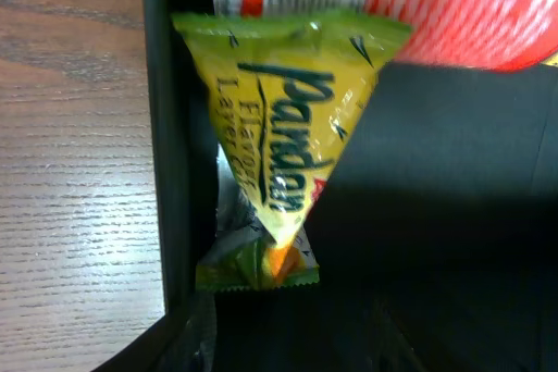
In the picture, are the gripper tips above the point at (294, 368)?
yes
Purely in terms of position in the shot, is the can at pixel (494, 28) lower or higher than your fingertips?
higher
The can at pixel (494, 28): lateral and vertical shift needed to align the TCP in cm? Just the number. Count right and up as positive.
[5.7, 6.8]
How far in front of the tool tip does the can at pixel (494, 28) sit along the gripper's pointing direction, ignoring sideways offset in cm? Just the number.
3.5
